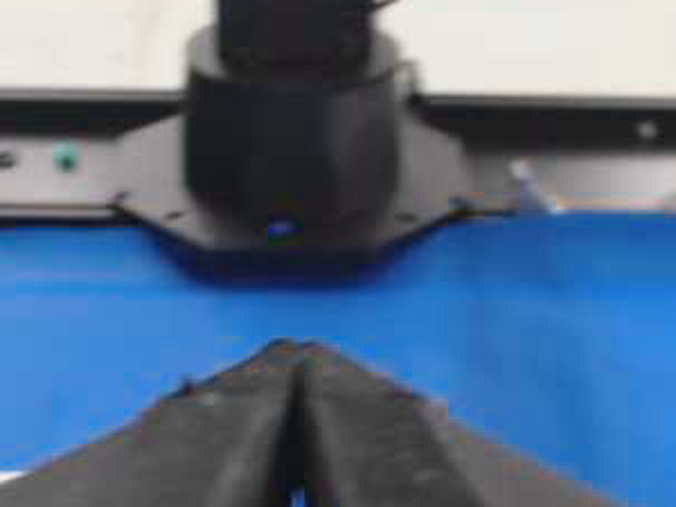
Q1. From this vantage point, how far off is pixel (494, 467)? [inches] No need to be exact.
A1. About 5 in.

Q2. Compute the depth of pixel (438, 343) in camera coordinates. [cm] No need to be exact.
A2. 72 cm, roughly.

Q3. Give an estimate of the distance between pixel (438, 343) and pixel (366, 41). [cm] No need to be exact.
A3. I get 16 cm.

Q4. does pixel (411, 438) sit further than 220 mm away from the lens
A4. no

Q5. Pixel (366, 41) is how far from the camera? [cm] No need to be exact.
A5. 75 cm, roughly.

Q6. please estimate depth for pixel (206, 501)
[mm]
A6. The camera is 103 mm from pixel (206, 501).

